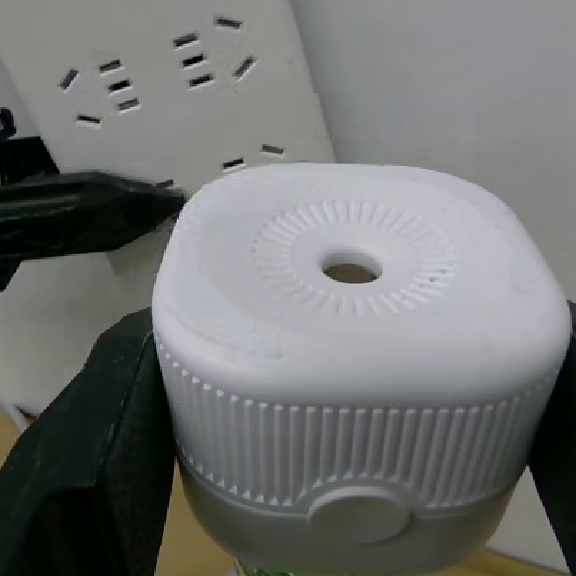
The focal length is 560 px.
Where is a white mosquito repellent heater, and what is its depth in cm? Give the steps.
Position in the image: (360, 323)
Edges: (162, 369), (558, 369)
Apparent size = 558 - 162 = 396 px
Physical size ≈ 5.0 cm
Depth = focal length · physical size / apparent size = 560 · 5.0 / 396 = 7.1 cm
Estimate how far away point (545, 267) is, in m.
0.081
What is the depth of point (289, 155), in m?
0.202
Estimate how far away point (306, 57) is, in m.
0.201
